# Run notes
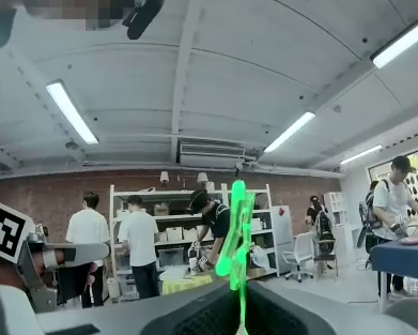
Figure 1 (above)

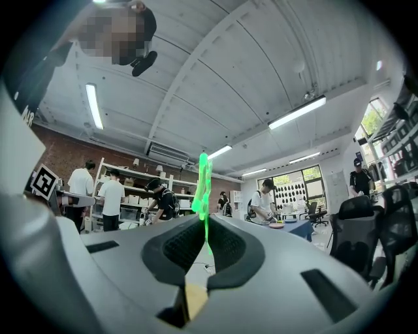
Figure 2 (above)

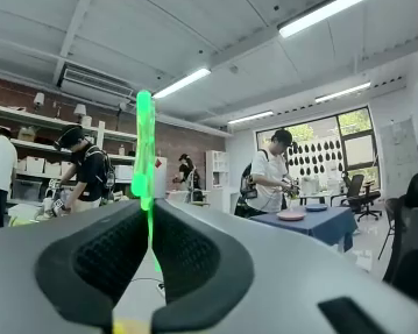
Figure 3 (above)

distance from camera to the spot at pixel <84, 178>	138 cm
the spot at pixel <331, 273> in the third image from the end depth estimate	206 cm
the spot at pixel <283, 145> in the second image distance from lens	283 cm
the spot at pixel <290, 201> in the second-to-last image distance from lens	416 cm
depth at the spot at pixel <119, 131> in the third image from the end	293 cm
